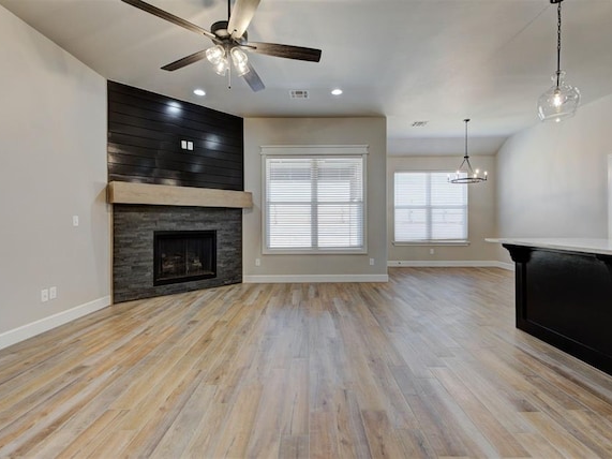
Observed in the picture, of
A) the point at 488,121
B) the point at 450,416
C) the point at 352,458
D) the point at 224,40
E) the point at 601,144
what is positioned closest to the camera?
the point at 352,458

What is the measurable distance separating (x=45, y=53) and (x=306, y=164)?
3.75 meters

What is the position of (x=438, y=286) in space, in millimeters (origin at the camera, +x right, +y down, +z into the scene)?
(2325, 1000, 5386)

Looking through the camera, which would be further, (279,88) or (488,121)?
(488,121)

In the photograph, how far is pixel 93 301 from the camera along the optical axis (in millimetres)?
3923

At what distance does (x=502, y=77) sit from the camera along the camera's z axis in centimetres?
415

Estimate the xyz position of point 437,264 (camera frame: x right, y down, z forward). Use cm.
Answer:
(338, 89, 789)

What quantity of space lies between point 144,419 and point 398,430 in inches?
55.2

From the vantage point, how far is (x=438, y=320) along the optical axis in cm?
351

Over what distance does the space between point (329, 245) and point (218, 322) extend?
283cm

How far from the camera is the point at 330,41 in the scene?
3.24 metres

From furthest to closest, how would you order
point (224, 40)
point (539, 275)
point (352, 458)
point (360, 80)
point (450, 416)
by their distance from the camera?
point (360, 80) > point (539, 275) > point (224, 40) > point (450, 416) > point (352, 458)

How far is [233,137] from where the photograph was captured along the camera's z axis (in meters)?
5.57

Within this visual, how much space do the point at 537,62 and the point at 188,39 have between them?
408 centimetres

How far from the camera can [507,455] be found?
1457mm

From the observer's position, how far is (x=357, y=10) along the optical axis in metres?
2.78

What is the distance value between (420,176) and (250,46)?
21.3 feet

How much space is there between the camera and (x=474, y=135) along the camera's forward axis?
23.3ft

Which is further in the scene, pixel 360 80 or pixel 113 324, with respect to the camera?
pixel 360 80

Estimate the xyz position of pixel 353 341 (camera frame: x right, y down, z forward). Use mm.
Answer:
(440, 1041, 2878)

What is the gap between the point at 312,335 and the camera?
304 centimetres

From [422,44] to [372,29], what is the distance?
25.5 inches

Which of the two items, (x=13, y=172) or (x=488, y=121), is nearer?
(x=13, y=172)
